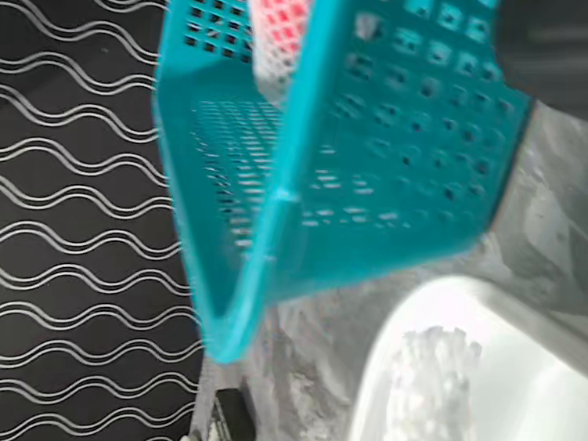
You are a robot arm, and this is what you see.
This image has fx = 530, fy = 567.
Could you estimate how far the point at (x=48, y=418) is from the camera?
~69.6 cm
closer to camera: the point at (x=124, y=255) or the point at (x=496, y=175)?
The point at (x=496, y=175)
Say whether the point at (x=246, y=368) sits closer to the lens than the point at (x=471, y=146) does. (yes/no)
No
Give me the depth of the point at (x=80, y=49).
~61.5 cm
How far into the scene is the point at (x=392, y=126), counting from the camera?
~15.4 cm
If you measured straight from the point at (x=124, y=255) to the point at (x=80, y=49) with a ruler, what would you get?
~21.0 cm
